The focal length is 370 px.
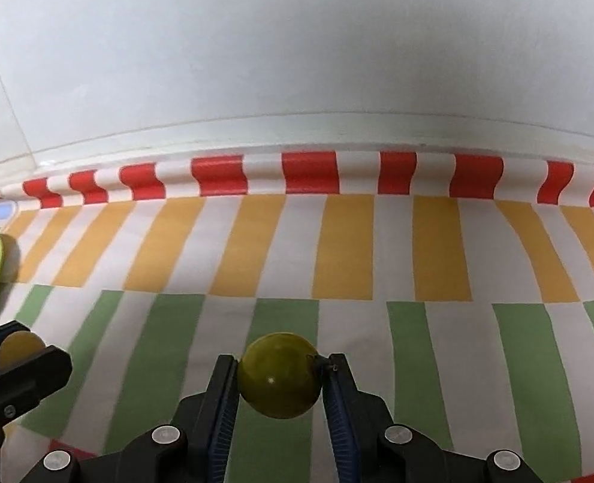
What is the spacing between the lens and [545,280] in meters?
0.213

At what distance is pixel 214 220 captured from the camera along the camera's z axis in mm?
289

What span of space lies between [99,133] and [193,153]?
106 mm

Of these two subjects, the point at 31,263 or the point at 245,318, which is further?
the point at 31,263

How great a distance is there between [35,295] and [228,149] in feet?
0.657

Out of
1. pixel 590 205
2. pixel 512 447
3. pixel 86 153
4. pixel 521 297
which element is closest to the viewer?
pixel 512 447

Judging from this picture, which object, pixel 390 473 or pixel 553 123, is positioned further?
pixel 553 123

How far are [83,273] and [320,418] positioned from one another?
212mm

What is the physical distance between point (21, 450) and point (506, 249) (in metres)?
0.347

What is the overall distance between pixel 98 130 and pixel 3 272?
0.541ft

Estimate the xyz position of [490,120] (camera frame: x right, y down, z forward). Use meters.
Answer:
(0.159, -0.102, 0.264)

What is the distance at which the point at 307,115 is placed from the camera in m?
0.284

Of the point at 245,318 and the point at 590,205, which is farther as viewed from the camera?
the point at 590,205

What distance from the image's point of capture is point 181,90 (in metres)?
0.276

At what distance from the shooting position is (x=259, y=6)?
22.7 cm

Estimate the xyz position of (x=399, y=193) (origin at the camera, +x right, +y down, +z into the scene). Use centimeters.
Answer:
(8.3, -3.9, 29.1)

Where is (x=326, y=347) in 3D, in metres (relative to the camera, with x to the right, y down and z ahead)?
(0.017, 0.058, 0.195)

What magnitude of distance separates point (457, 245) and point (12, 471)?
0.325 meters

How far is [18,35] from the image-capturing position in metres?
0.231

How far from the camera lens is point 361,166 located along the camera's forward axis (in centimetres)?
27.8

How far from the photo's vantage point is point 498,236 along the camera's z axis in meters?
0.249

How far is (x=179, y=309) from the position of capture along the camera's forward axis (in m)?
0.223

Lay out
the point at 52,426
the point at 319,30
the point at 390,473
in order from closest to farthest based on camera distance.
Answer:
1. the point at 390,473
2. the point at 52,426
3. the point at 319,30
